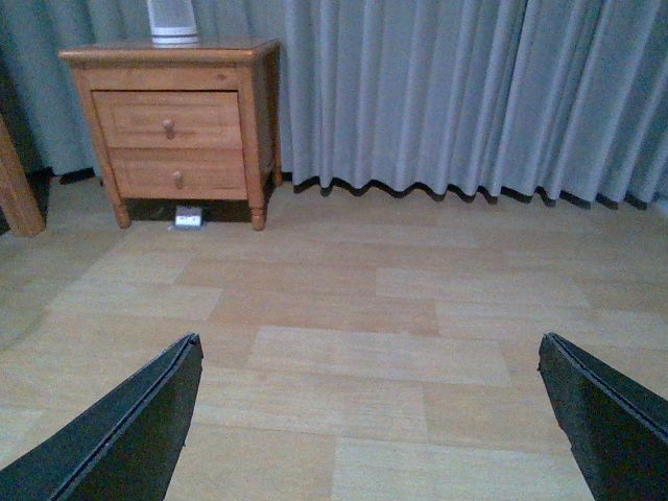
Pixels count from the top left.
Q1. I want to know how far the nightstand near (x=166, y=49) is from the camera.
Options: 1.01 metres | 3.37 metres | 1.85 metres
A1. 1.01 metres

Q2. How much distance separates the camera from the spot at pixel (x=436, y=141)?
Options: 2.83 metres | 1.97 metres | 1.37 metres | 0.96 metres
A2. 1.37 metres

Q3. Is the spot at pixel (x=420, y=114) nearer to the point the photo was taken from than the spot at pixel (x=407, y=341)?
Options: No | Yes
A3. No

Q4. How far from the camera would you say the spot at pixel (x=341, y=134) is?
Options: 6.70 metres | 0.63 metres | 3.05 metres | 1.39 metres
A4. 1.39 metres

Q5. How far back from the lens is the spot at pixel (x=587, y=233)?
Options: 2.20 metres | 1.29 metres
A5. 1.29 metres

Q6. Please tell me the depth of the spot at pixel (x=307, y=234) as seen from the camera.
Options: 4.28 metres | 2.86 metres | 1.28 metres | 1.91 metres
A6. 1.28 metres

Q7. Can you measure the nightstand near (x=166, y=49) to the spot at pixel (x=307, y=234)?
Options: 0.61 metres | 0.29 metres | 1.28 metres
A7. 0.61 metres

